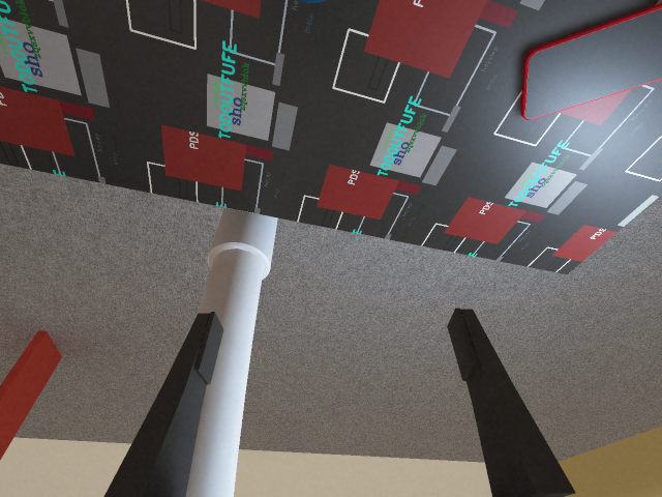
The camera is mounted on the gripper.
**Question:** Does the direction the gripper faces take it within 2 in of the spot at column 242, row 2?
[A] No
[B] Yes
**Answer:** A

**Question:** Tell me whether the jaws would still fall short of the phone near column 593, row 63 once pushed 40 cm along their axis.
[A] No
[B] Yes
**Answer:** A

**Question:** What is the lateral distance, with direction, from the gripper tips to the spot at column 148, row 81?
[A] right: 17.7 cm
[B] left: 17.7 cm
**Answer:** B

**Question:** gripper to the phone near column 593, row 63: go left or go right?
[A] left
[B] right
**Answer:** B

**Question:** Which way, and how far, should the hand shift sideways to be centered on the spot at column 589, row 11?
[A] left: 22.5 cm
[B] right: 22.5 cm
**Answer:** B

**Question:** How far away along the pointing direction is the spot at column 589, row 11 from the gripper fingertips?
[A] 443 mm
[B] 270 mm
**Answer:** B

